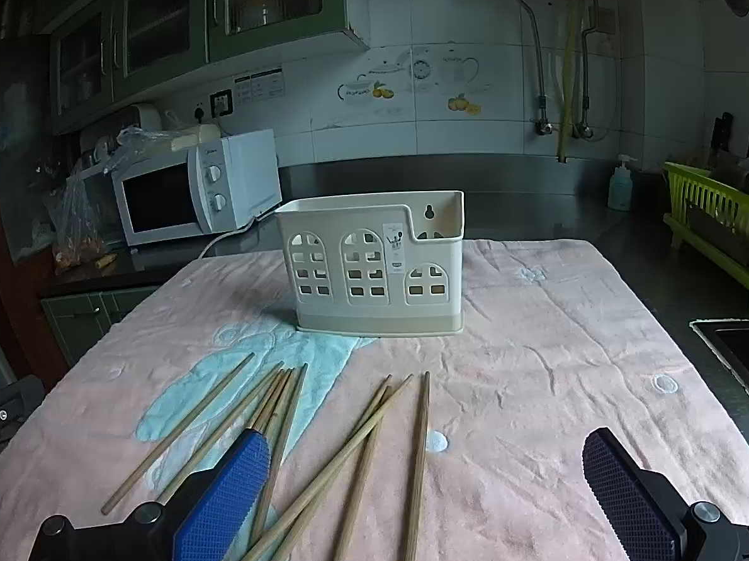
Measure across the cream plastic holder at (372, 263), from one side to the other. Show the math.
True size ≈ 15.7 cm
Edge pixels: (369, 194), (372, 336)
Size in pixels = √((372 − 369)² + (336 − 194)²) = 142 px
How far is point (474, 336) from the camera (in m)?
0.413
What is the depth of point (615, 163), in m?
1.056
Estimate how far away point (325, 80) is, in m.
0.992
